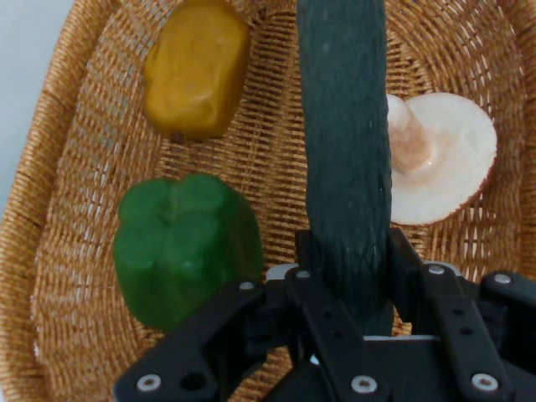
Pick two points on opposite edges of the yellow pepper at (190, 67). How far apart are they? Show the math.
Real size ≈ 5.8 cm
Edge pixels: (146, 61), (244, 75)
Size in the image = √((244 - 146)² + (75 - 61)²) = 99 px
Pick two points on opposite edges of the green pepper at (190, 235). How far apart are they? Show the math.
Real size ≈ 7.1 cm
Edge pixels: (118, 278), (248, 202)
Size in the image = √((248 - 118)² + (278 - 202)²) = 151 px
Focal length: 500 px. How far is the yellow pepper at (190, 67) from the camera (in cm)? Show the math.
Distance = focal length × real size / size in the image = 500 × 5.8 / 99 = 29.3 cm
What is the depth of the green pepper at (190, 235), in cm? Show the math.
Distance = focal length × real size / size in the image = 500 × 7.1 / 151 = 23.5 cm
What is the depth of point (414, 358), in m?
0.112
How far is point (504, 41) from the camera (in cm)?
28.7
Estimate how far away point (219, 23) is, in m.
0.291
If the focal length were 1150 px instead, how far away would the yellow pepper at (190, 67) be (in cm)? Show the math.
Distance = focal length × real size / size in the image = 1150 × 5.8 / 99 = 67.4 cm
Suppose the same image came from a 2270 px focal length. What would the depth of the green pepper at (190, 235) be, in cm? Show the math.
Distance = focal length × real size / size in the image = 2270 × 7.1 / 151 = 106.7 cm
